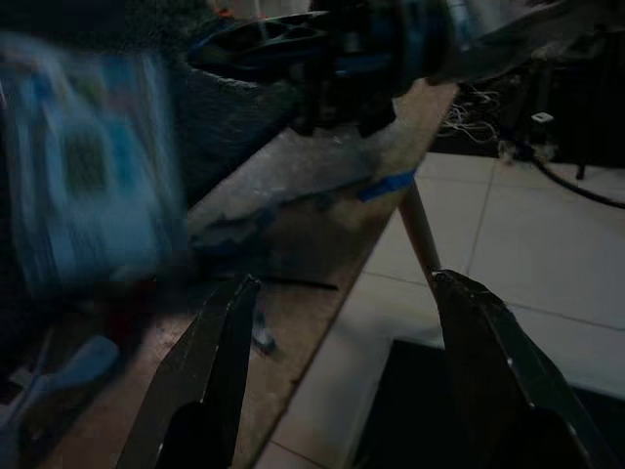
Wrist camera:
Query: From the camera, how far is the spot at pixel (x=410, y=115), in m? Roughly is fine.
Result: 0.44 meters.
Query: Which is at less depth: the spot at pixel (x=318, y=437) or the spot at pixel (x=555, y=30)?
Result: The spot at pixel (x=555, y=30).
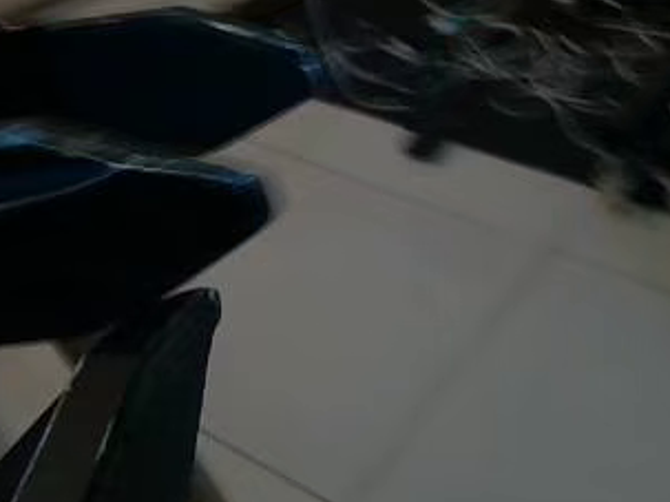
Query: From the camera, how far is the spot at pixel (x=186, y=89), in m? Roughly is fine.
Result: 0.17 meters.
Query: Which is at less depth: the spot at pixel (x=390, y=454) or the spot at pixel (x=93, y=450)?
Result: The spot at pixel (x=93, y=450).
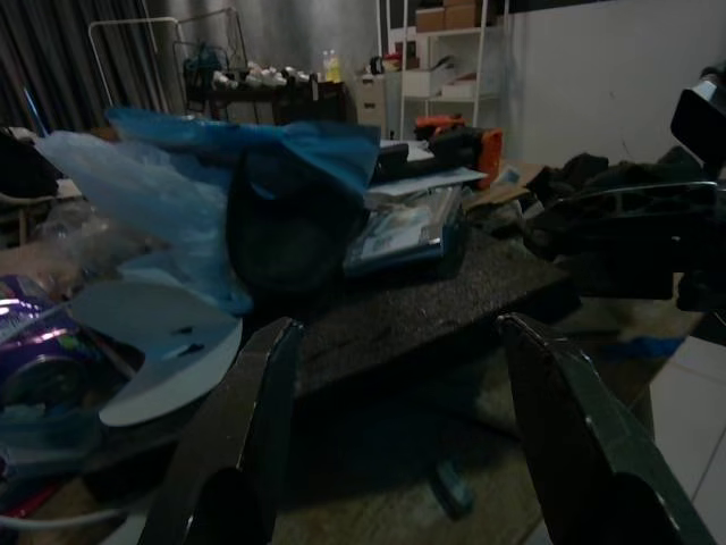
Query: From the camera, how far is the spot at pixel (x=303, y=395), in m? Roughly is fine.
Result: 0.22 meters.
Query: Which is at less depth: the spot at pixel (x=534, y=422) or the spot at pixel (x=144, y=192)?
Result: The spot at pixel (x=534, y=422).
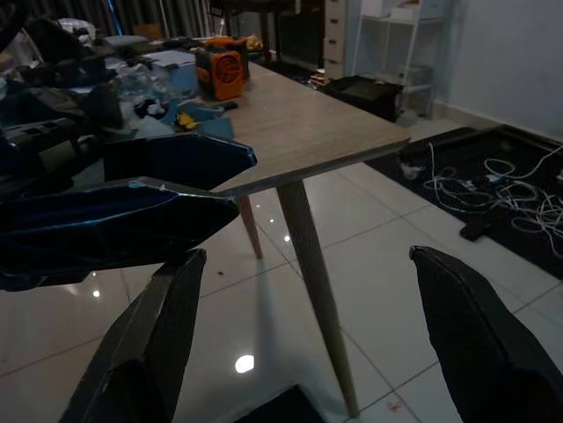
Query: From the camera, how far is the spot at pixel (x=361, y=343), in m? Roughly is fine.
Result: 0.97 meters.
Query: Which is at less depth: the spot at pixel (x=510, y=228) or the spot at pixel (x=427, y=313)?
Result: The spot at pixel (x=427, y=313).
